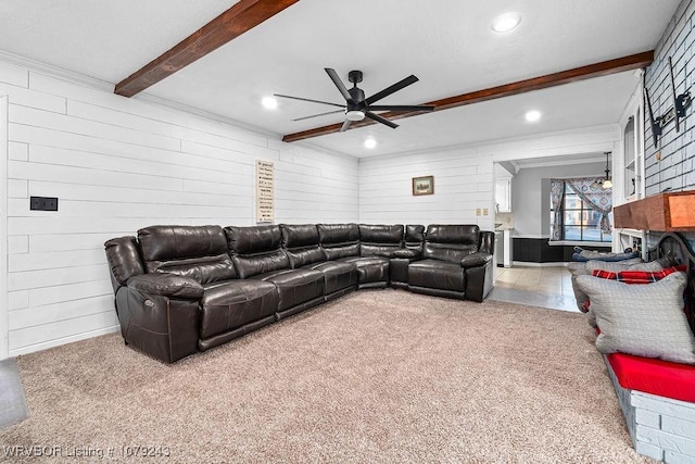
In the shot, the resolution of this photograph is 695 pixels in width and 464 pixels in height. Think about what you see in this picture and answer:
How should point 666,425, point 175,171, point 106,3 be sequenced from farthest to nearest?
point 175,171
point 106,3
point 666,425

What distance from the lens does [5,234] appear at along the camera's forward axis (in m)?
2.50

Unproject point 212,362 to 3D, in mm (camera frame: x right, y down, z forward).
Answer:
(-1043, 1006, 2393)

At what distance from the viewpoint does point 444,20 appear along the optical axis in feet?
6.93

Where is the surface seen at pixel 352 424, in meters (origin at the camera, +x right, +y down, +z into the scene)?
(0.03, 1.02, 1.65)

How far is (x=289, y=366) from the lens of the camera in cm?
231

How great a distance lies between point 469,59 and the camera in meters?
2.62

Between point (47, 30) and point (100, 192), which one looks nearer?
point (47, 30)

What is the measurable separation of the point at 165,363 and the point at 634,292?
3.04 m

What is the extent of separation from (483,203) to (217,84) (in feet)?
14.0

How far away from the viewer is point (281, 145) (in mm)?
4945

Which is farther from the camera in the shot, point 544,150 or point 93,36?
point 544,150

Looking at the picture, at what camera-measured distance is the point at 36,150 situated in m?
2.65

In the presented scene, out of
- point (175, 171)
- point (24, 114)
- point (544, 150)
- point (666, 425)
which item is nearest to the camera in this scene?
point (666, 425)

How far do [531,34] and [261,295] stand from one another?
3.04 metres

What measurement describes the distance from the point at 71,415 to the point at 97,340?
1.35 meters

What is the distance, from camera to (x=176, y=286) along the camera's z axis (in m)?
2.29

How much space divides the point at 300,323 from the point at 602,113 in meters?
4.47

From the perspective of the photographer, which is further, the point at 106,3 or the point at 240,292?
the point at 240,292

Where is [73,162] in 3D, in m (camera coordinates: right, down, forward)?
(-2.51, -0.64, 2.84)

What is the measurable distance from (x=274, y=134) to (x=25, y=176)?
2891 millimetres

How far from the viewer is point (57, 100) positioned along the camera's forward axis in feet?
9.05

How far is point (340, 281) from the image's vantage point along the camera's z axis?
4152 mm
